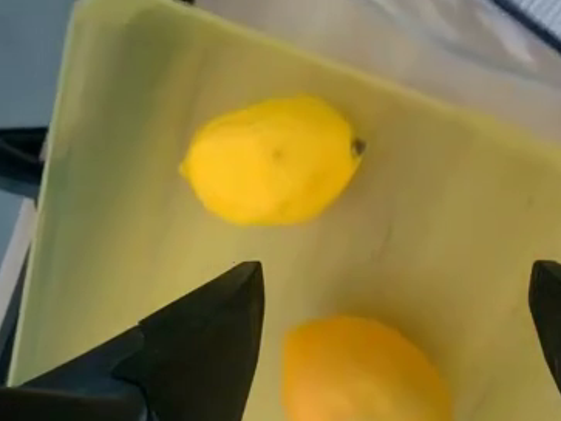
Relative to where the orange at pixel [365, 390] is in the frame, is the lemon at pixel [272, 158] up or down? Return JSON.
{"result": "up"}
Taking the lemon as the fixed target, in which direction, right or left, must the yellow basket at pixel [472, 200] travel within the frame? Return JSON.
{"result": "left"}
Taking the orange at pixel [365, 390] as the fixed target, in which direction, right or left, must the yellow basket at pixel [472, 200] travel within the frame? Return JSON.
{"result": "left"}
